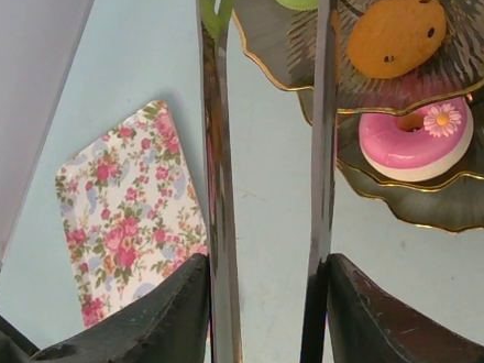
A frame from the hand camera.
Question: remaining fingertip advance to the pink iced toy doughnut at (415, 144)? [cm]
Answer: 12.8

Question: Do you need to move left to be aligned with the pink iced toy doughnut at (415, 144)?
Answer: no

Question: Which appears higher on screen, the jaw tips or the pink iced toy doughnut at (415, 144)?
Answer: the pink iced toy doughnut at (415, 144)

